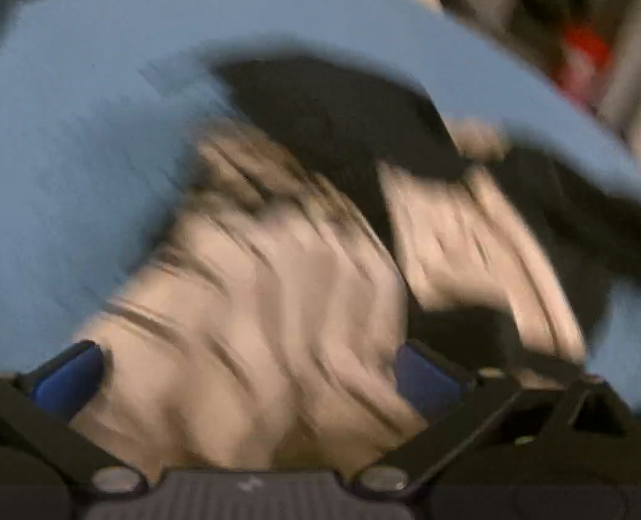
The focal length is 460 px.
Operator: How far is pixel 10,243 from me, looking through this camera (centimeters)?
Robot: Around 21.6 cm.
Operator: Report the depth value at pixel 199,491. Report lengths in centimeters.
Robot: It's about 5.9 cm away.
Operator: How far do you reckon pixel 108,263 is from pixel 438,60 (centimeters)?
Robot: Looks like 44.1 cm.
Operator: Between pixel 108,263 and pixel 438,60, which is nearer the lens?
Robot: The closer one is pixel 108,263.
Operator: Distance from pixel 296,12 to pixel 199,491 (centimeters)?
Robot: ~57.7 cm
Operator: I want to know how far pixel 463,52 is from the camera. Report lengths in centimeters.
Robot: 54.1 cm or so.
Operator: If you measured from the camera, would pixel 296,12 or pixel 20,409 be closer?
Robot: Pixel 20,409 is closer.
